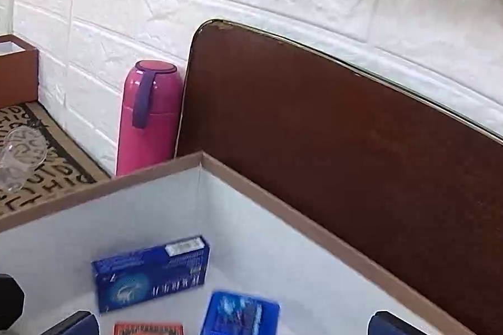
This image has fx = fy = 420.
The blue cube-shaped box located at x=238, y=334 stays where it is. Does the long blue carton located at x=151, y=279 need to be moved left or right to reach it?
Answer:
right
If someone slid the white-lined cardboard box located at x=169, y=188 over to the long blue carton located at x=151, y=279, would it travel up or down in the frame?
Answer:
down
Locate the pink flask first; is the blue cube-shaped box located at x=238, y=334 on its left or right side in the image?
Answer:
right
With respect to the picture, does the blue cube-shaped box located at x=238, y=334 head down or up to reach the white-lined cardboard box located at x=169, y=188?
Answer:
up
